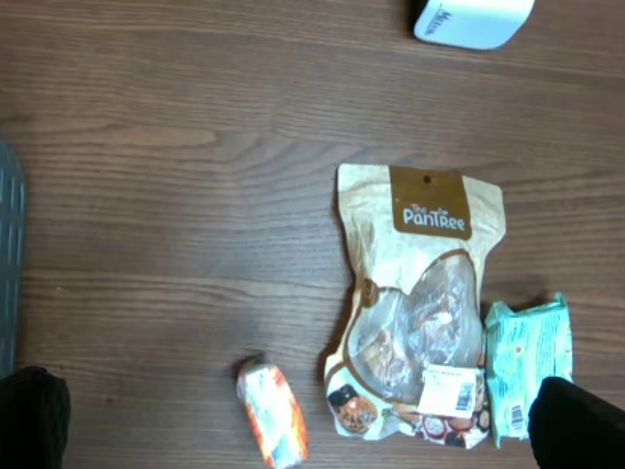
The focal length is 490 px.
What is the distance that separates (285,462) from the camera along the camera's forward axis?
13.93 inches

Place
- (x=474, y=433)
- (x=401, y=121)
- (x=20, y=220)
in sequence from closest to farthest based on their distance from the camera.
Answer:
(x=20, y=220), (x=474, y=433), (x=401, y=121)

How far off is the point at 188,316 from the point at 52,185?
0.152 m

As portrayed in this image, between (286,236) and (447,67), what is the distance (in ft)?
0.717

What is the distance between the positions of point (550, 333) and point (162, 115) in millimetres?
372

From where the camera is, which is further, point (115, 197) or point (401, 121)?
point (401, 121)

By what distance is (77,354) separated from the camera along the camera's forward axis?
378 millimetres

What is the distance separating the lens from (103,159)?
0.393 m

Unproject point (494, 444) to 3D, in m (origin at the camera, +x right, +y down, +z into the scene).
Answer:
(0.157, 0.182, 0.434)

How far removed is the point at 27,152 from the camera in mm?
383

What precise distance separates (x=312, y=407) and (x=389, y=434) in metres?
0.065

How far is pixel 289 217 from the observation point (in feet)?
1.368

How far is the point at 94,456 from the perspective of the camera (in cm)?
37.5

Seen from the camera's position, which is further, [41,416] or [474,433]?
[474,433]

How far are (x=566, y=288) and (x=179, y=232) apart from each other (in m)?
0.352

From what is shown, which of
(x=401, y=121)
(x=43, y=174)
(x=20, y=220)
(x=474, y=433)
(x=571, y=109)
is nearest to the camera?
(x=20, y=220)

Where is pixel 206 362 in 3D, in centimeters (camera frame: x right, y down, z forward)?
(-8.6, 10.3, 39.5)

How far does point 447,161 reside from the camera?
17.63 inches

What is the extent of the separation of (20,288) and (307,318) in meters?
0.227

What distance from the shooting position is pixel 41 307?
1.232 feet

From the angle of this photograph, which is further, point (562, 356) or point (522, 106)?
point (522, 106)

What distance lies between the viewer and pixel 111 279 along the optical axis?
0.387 metres

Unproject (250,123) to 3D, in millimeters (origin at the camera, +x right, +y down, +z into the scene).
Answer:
(-53, -95, 418)
